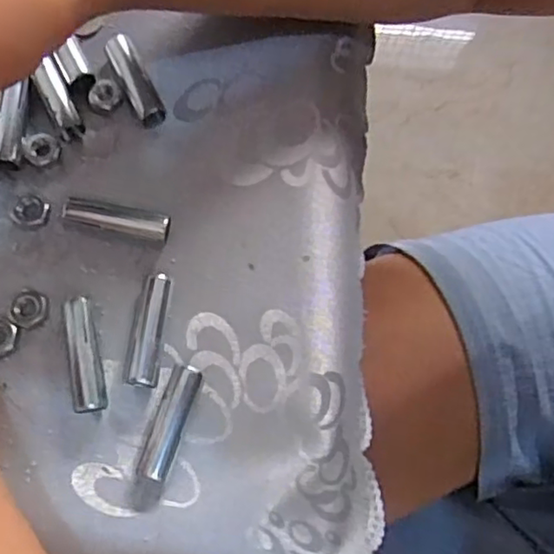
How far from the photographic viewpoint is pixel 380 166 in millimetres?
1114

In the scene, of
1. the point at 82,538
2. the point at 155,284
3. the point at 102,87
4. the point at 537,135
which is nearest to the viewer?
the point at 82,538

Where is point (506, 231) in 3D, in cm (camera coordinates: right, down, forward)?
(13.7, -2.8, 39.3)

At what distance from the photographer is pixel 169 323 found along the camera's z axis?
224 mm

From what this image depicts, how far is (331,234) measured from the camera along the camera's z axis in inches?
9.65

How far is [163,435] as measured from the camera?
20.6 cm

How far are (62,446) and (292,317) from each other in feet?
0.30

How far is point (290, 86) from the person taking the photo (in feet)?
0.85

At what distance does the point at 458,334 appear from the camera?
1.067ft

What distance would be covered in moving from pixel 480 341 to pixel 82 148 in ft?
0.71

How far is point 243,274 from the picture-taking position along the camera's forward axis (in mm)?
233

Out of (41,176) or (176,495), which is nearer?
(176,495)

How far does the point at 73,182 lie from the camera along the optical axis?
23.5 centimetres

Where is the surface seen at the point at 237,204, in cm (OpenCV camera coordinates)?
(-1.6, -2.8, 24.1)

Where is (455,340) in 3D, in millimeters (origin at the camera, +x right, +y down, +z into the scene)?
(88, 32, 323)

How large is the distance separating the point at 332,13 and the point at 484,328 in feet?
0.58

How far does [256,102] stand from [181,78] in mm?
33

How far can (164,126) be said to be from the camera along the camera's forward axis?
0.25m

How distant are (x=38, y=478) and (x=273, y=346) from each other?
9.2cm

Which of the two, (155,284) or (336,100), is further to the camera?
(336,100)

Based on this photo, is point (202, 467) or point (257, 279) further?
point (257, 279)

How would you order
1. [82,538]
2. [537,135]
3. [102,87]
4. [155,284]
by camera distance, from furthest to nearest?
[537,135], [102,87], [155,284], [82,538]

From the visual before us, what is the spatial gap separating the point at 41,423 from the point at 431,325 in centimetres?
19.8
